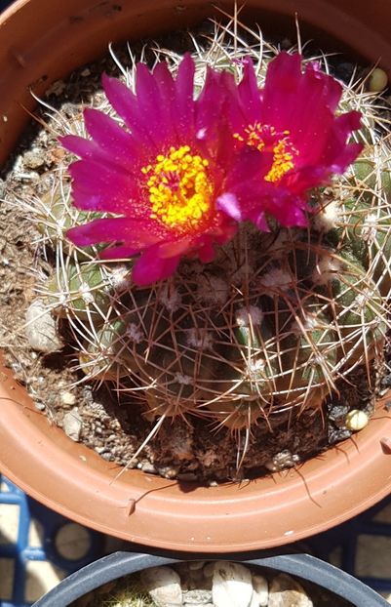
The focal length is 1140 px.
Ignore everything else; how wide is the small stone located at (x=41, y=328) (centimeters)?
0.9 centimeters
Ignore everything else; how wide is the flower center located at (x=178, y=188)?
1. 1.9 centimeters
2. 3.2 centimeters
1. 1.9 centimeters
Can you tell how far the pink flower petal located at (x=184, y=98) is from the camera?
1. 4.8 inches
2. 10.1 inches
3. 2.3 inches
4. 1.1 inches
2. 10.1 inches
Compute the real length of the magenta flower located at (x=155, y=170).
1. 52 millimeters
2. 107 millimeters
1. 52 millimeters
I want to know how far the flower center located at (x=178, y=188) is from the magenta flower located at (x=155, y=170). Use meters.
0.008 meters
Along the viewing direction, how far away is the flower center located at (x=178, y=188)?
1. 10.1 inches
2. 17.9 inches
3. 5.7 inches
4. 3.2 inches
1. 10.1 inches
